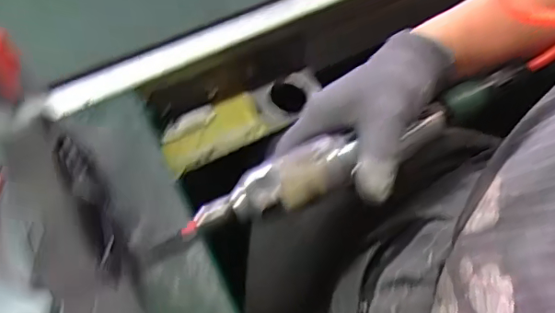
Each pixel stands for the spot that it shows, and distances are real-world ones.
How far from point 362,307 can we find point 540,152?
21.2cm

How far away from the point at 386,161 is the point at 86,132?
20.2 cm

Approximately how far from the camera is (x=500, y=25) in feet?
1.200

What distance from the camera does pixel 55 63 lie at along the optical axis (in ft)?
2.136

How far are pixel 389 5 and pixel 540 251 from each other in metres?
0.298

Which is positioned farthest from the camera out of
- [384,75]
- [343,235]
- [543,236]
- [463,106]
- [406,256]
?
[343,235]

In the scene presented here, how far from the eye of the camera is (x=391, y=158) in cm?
32.3

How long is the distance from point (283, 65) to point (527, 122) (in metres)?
0.249

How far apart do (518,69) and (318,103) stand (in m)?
0.152

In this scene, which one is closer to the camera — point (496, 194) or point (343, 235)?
point (496, 194)

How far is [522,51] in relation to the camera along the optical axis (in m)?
0.380

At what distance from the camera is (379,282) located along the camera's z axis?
0.430 metres

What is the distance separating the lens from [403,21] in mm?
524

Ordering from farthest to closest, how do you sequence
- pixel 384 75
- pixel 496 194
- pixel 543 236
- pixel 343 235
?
pixel 343 235 → pixel 384 75 → pixel 496 194 → pixel 543 236

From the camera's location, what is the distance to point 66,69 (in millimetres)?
658

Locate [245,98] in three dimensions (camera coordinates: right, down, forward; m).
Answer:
(-0.030, -0.055, 0.484)

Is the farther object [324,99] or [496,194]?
[324,99]

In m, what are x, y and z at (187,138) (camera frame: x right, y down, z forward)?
(-0.080, -0.016, 0.459)

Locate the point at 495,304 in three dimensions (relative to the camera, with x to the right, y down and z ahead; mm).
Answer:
(120, 81, 281)

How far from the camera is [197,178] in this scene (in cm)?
45.0

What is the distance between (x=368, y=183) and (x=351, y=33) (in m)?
0.223

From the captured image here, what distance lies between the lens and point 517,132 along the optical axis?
0.323 m
